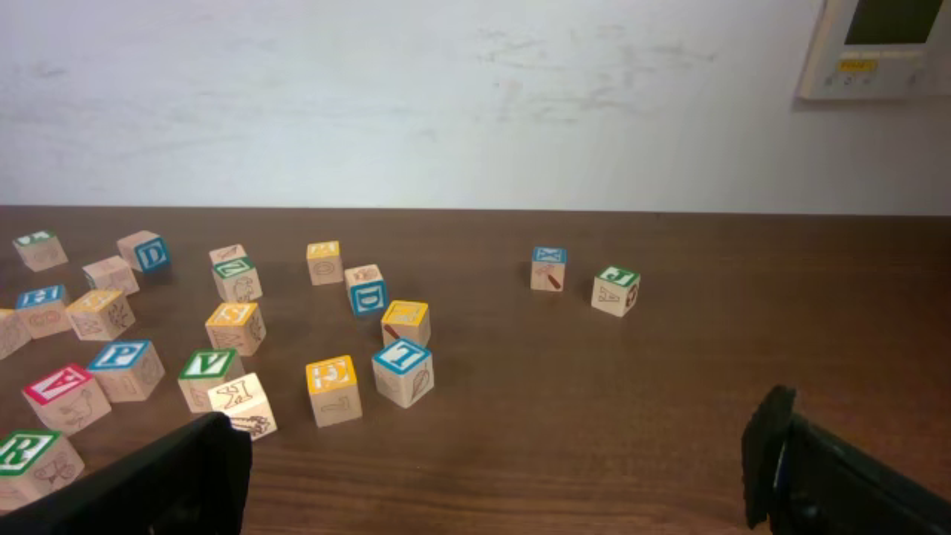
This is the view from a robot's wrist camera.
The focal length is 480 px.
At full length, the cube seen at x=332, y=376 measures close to 0.042m.
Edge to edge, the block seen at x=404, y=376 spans 0.044m.
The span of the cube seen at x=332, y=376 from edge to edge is 0.029m.
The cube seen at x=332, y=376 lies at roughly 0.317m from the camera.
